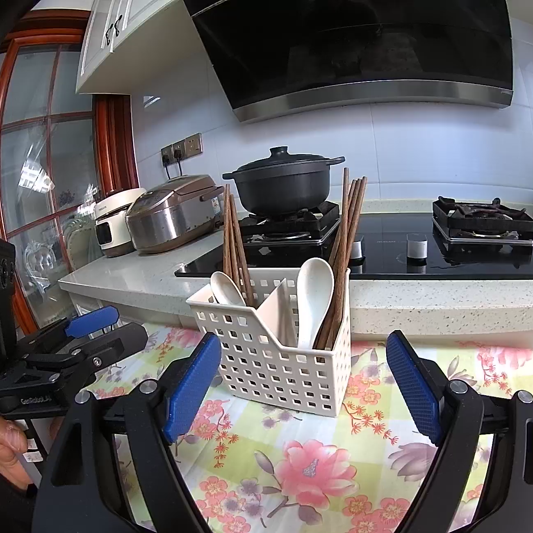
A hand reaching in from which edge of the photo is more likely to knock the metal rice cooker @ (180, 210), right or left? Answer: left
If the camera swivels sideways, in which direction, left or right, is the metal rice cooker lost before it is ever centred? Answer: right
